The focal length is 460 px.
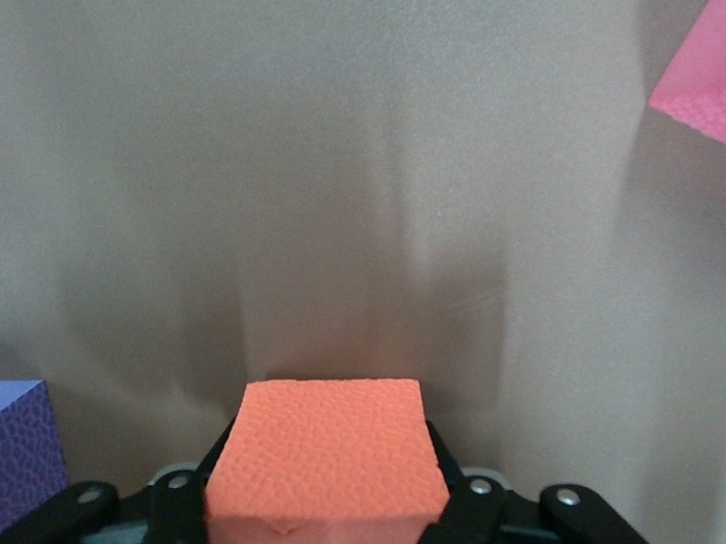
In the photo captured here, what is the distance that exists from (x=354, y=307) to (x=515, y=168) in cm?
6.6

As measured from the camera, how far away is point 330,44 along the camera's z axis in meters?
0.132

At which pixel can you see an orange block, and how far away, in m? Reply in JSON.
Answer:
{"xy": [322, 449], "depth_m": 0.116}

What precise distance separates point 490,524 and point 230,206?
11.2 cm

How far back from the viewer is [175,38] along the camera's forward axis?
0.436 feet

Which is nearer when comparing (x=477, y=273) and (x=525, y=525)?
(x=525, y=525)

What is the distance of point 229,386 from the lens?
16.0cm

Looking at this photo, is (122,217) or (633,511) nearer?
(122,217)

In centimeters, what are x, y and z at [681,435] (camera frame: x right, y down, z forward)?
(11.2, 5.7, 15.9)

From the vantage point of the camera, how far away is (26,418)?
152 mm

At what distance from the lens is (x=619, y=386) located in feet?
0.510

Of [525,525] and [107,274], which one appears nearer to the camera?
[525,525]

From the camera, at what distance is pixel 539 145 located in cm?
13.7

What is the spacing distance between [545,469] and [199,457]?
126 mm

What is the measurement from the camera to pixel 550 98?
134 millimetres

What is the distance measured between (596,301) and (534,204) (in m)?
0.039

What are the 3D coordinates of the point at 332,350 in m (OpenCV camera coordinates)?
(-0.010, 0.027, 0.155)

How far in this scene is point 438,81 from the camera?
5.28 inches
